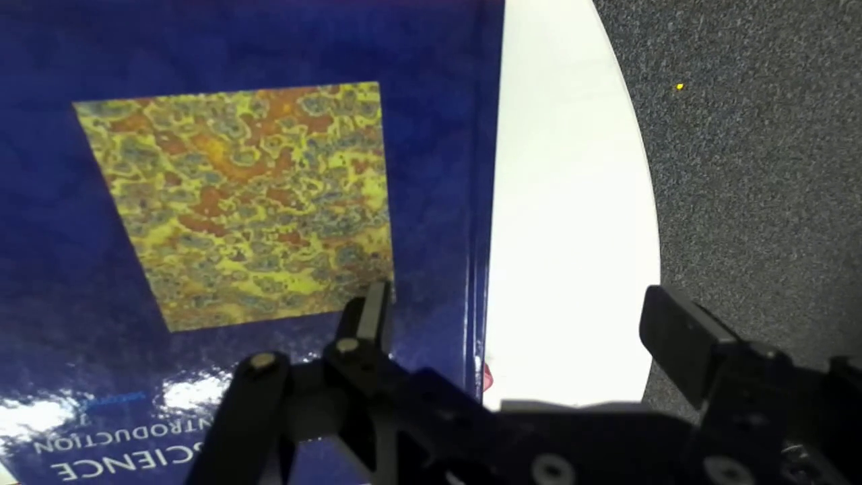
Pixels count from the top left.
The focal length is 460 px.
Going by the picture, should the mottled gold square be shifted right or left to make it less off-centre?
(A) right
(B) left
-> A
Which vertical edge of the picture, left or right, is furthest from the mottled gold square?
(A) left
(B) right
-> B
